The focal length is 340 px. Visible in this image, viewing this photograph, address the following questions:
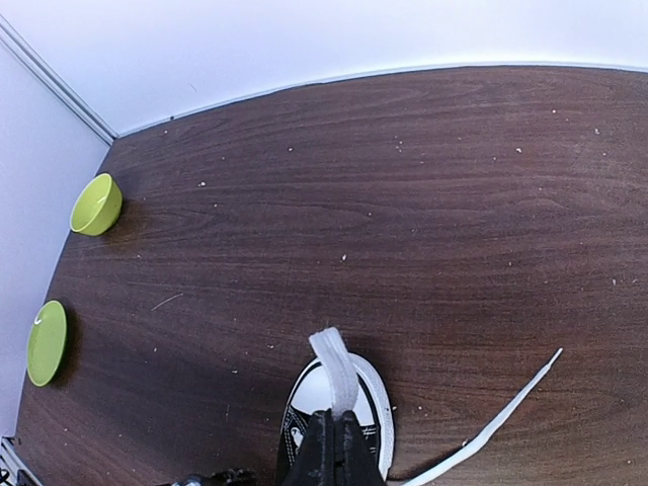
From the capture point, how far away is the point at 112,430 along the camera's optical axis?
0.33 m

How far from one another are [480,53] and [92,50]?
66.8 cm

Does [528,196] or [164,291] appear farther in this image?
[164,291]

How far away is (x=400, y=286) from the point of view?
30.8 centimetres

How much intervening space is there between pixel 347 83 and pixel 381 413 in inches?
16.90

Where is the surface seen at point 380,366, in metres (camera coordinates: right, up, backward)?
(0.044, -0.107, -0.280)

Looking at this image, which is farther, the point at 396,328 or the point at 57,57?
the point at 57,57

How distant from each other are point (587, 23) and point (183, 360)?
0.67 metres

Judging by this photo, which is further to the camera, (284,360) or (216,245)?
(216,245)

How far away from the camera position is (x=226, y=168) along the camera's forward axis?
0.46 metres

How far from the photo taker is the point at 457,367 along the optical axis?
0.26m

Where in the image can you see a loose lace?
(498, 421)

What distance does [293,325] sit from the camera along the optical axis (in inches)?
12.72

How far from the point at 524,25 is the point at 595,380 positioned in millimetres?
429

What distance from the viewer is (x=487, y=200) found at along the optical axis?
31.7cm

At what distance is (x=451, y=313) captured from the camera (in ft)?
0.92

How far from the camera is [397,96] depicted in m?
0.42

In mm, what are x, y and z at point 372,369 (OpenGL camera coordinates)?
(36, -107, -272)
